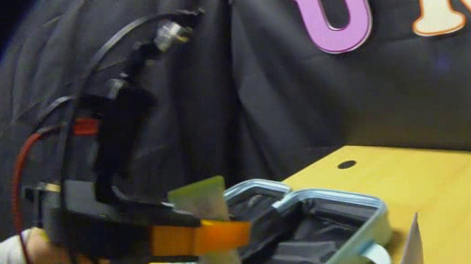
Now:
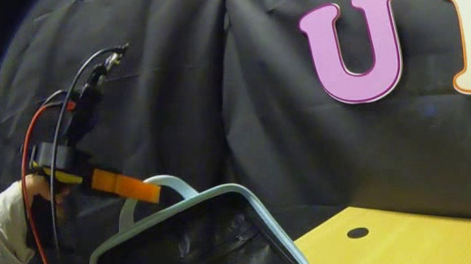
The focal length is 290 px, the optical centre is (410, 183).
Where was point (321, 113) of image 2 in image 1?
[314, 65]
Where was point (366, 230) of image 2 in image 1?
[353, 162]
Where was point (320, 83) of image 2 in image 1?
[311, 39]
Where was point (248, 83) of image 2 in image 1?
[253, 47]
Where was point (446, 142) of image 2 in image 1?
[416, 81]
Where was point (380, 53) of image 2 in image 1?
[353, 10]
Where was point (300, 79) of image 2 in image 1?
[295, 38]
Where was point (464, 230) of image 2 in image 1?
[436, 160]
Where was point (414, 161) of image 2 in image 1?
[391, 99]
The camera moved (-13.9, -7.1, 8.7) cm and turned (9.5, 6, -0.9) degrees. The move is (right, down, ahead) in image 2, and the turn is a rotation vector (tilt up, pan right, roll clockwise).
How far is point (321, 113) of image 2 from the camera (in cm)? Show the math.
Same point in image 1: (314, 65)
Lens distortion: too large to triangulate
Estimated depth: about 73.5 cm
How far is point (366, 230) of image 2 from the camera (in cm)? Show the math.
Same point in image 1: (353, 162)
Lens distortion: too large to triangulate
Estimated depth: about 73.4 cm
